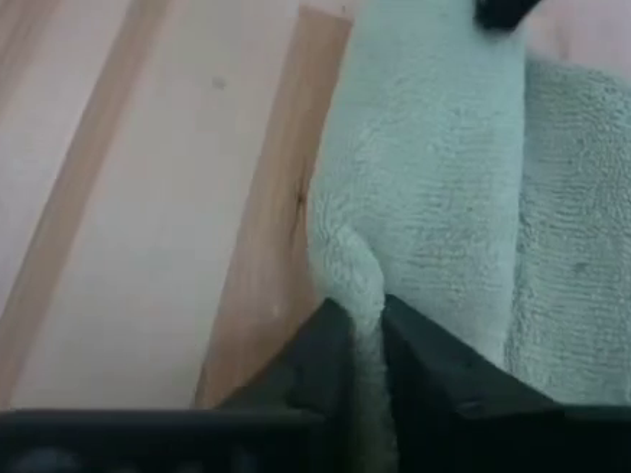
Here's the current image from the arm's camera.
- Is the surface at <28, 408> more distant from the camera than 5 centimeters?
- Yes.
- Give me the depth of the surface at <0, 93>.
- Roughly 10.8 centimeters.
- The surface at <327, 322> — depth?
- Roughly 8.9 centimeters.
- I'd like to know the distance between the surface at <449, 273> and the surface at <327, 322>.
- Roughly 4.2 centimeters.
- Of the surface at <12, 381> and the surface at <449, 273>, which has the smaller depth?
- The surface at <12, 381>.
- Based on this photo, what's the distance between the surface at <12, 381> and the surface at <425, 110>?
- Roughly 11.5 centimeters.
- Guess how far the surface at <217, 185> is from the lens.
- Roughly 11.5 centimeters.
